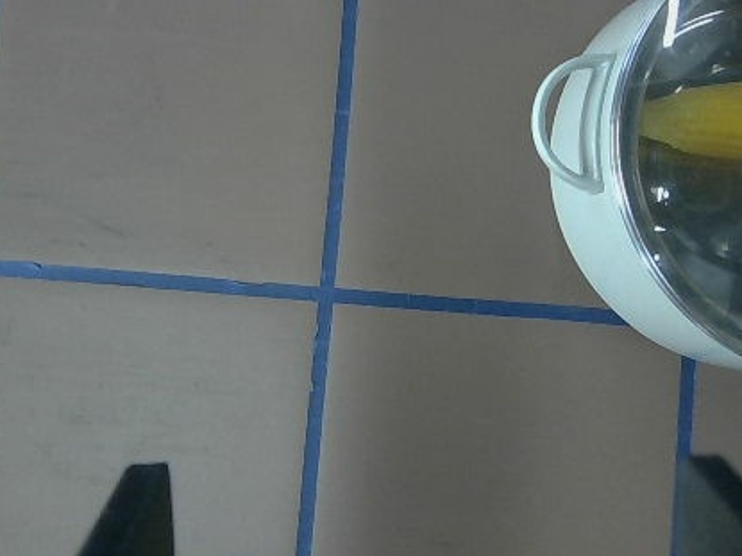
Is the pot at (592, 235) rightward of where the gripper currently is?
Yes.
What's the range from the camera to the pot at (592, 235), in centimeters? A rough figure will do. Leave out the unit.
47
